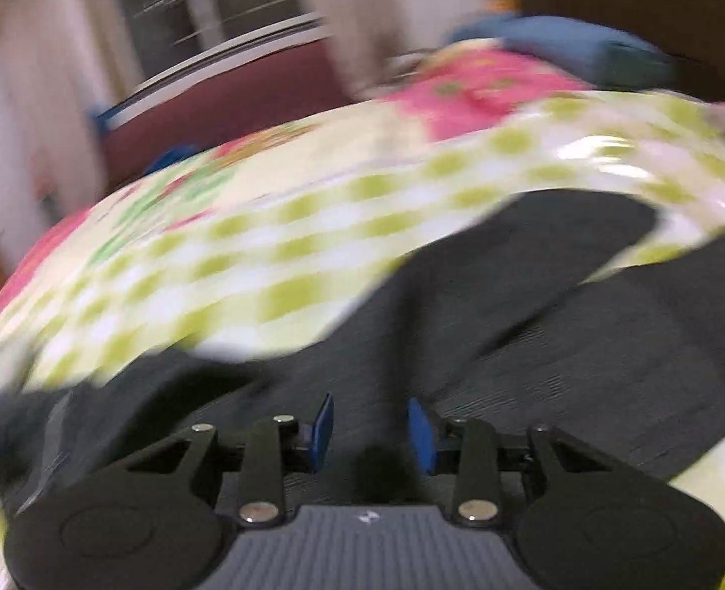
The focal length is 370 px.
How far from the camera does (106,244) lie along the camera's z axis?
0.660 m

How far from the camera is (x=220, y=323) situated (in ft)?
1.131

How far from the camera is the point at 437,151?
54.2cm

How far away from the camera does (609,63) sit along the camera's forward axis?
388 mm

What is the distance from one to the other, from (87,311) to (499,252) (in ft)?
1.826

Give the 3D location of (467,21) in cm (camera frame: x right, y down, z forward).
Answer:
(57.0, -153.0, 160.8)

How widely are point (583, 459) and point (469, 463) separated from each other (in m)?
0.028

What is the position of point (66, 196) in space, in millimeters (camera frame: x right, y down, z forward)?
(-1879, -654, 1760)

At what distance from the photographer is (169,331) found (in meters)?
0.356

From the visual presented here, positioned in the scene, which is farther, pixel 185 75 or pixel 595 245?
pixel 185 75

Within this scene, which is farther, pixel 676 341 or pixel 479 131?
pixel 479 131

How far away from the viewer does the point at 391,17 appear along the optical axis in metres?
1.644

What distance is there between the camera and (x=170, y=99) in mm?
1772

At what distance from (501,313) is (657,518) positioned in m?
0.193

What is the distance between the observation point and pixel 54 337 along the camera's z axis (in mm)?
429

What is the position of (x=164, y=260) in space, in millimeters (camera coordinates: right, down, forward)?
(-287, -52, 488)

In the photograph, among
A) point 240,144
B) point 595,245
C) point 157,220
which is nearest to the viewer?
point 595,245

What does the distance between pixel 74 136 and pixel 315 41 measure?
1549 millimetres

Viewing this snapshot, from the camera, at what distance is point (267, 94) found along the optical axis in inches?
68.85

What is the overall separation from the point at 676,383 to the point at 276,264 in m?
0.389

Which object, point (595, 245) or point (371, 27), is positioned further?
point (371, 27)

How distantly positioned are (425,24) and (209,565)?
7.531ft

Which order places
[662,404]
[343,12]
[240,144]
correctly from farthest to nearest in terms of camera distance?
[343,12], [240,144], [662,404]
